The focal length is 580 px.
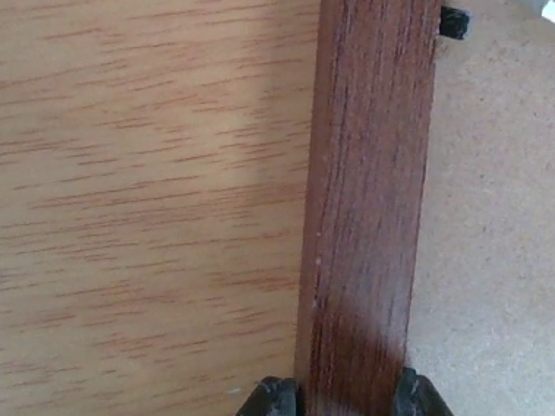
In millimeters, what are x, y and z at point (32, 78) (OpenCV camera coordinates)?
(-36, -19, 89)

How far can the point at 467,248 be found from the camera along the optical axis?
0.308ft

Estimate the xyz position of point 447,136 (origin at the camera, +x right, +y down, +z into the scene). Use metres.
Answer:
(0.028, -0.012, 0.091)

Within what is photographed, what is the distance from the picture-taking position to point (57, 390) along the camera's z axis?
0.322ft

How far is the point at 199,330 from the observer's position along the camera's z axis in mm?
99

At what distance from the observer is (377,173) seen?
82 mm

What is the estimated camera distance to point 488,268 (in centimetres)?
9.5

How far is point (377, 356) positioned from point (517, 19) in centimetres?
5.8

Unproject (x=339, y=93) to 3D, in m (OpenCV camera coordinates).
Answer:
(0.009, -0.016, 0.080)

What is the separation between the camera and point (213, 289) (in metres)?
0.097

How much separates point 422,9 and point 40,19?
0.183ft

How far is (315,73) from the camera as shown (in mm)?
91

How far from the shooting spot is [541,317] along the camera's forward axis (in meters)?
0.097

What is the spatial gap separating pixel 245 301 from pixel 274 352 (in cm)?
1.1

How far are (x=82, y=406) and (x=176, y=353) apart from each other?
18 mm

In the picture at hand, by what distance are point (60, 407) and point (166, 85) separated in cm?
5.6

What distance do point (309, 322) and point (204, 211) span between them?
0.025 metres

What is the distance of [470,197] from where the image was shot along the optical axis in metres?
0.092
